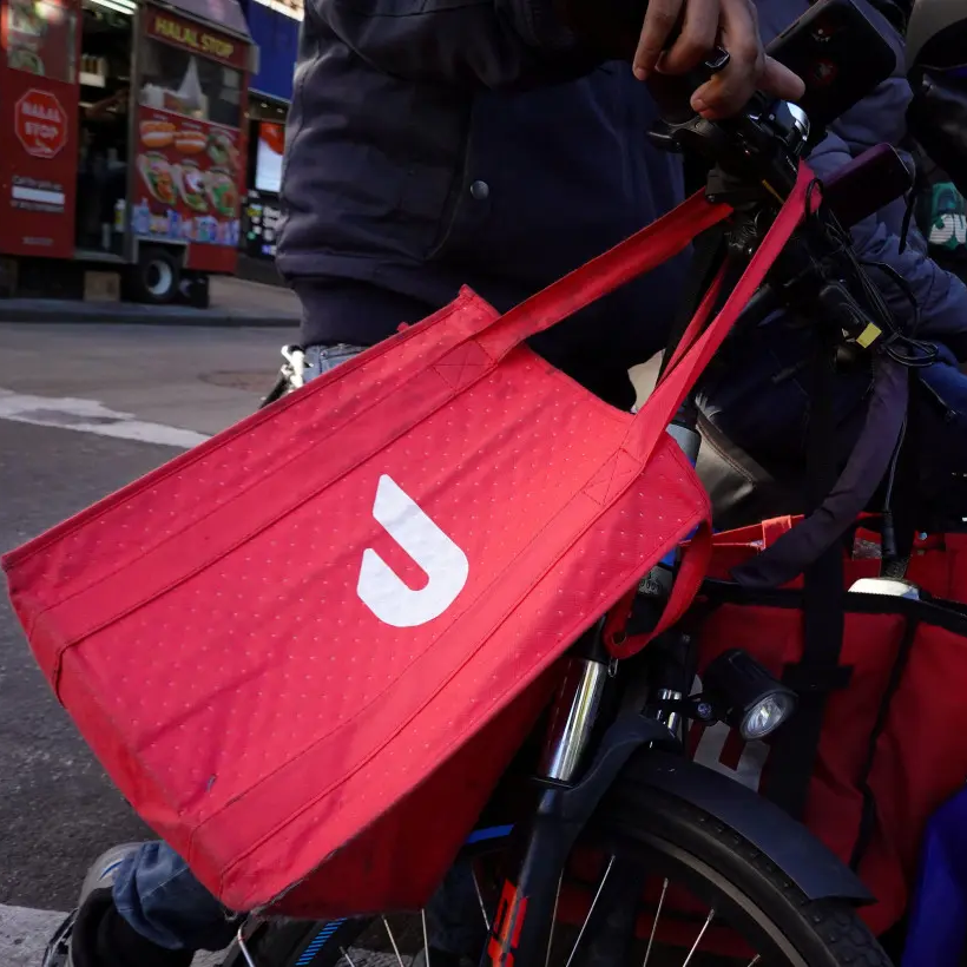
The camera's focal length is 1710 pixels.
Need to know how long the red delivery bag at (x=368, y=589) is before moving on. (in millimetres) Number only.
619
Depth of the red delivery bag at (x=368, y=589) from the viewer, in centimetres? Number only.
116.9
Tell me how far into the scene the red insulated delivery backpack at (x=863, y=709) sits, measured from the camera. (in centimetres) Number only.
133.4
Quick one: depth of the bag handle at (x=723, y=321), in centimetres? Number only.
119.4
